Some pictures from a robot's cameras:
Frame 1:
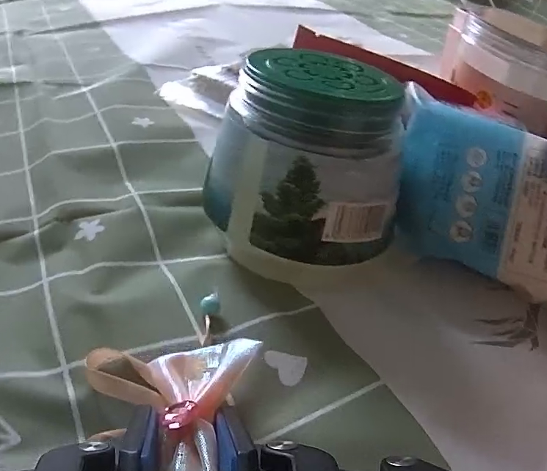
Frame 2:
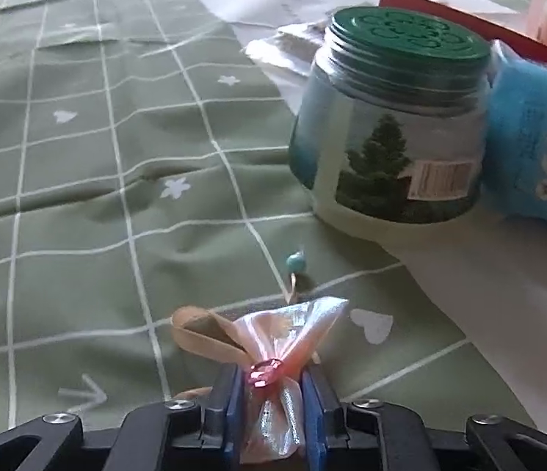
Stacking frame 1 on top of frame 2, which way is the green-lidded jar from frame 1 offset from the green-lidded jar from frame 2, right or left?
Left
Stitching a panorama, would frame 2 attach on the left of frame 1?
Yes
